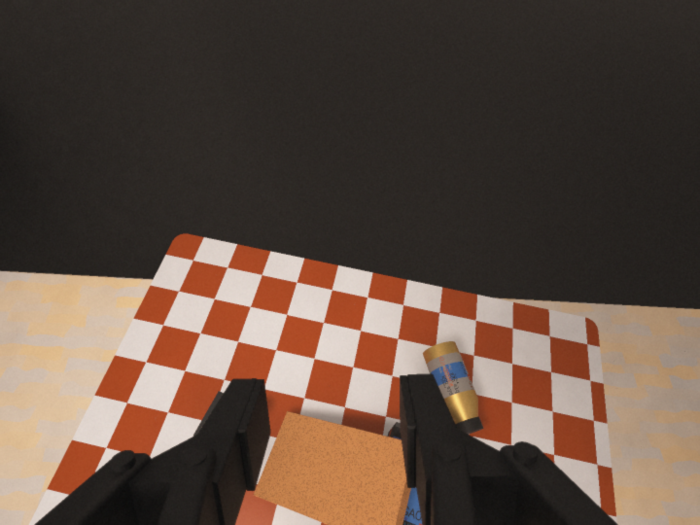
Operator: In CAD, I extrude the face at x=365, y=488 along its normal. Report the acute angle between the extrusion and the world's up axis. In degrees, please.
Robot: About 29°.
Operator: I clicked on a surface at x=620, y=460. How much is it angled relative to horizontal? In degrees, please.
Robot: About 0°.
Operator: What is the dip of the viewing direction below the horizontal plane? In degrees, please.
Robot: About 59°.
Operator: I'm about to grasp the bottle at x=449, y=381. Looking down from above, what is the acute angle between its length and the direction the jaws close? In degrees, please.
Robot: About 76°.
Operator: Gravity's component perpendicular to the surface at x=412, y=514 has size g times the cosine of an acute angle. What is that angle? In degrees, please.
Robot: About 0°.
